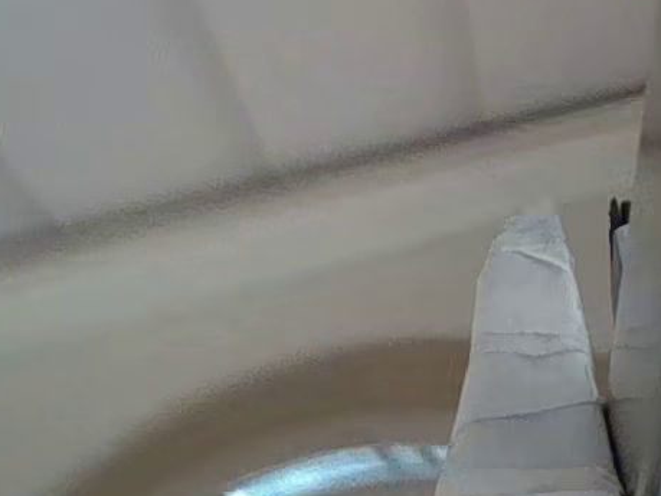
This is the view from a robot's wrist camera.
Q: I want to know how far pixel (503, 9) is from the camera. Answer in a sentence.
A: From the lens, pixel (503, 9) is about 11.9 inches away.
Q: How much distance separates the camera from pixel (507, 206)? Answer in a sentence.
A: The scene depth at pixel (507, 206) is 12.7 inches.
Q: So how far away from us is pixel (115, 199) in this picture? Answer in a sentence.
A: Along the camera's viewing axis, pixel (115, 199) is 13.3 inches out.
Q: pixel (234, 388) further than 30 inches from cam
Answer yes or no.
A: No
Q: Compute the norm of the vector from pixel (84, 140) to pixel (503, 9). Answer in a sentence.
A: The Euclidean distance from pixel (84, 140) to pixel (503, 9) measures 5.6 inches.
Q: How far apart, point to point, are pixel (307, 247) and pixel (16, 234)? Answer in a sentence.
A: The distance separating pixel (307, 247) and pixel (16, 234) is roughly 3.9 inches.
